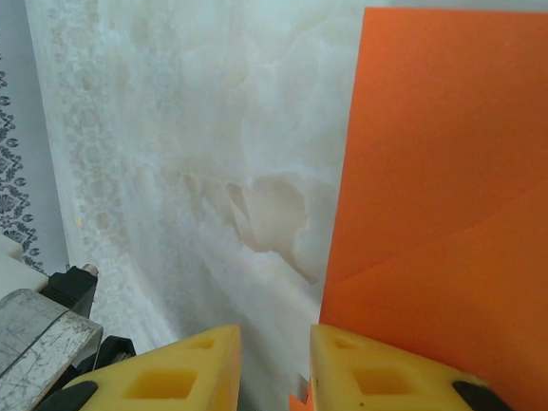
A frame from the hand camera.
is the point at (166, 208) behind the point at (299, 347) depth-wise
Reply YES or NO. -> YES
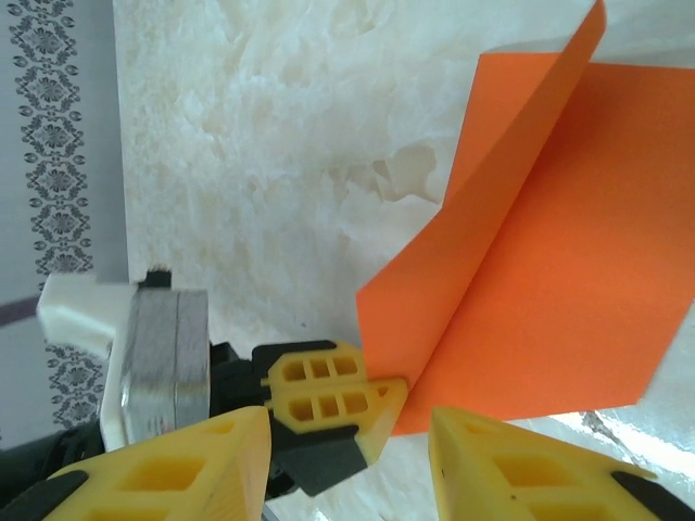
is the point at (506, 481) behind the point at (163, 23) depth-wise
Reply YES or NO. -> NO
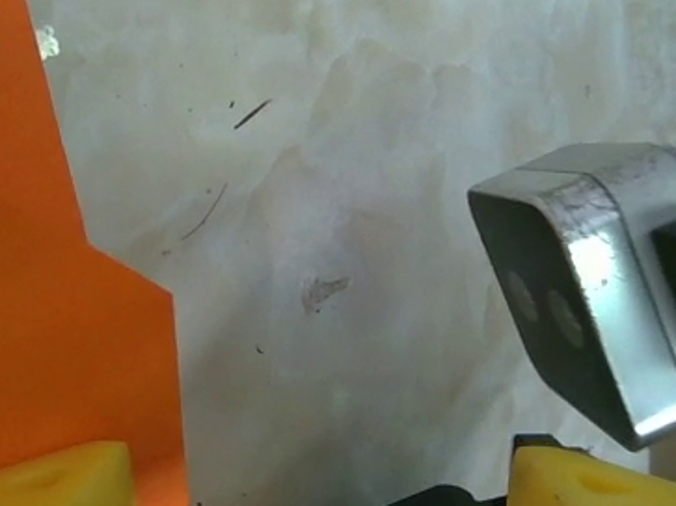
is the point at (500, 421) behind the point at (317, 333) depth-wise
Reply YES or NO. -> YES
